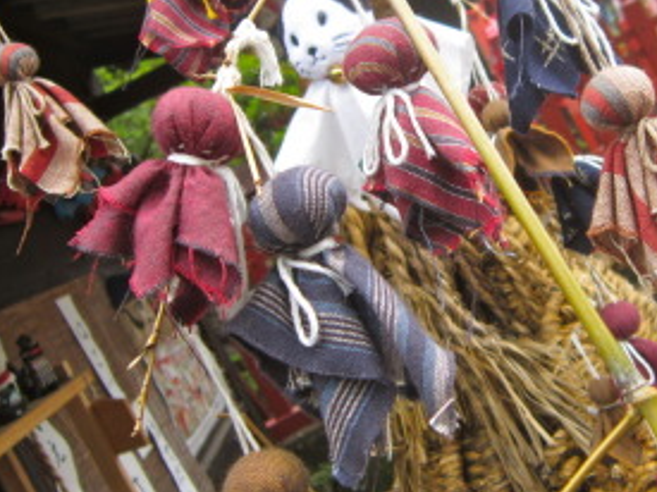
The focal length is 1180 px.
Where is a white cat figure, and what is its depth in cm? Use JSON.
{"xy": [328, 87], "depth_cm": 67.0}
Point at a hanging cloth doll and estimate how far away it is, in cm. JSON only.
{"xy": [338, 321], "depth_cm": 49.4}
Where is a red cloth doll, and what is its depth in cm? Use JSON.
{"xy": [180, 208], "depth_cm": 48.0}
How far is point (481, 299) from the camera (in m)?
0.727
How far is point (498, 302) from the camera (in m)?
0.731
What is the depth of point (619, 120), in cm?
49.7
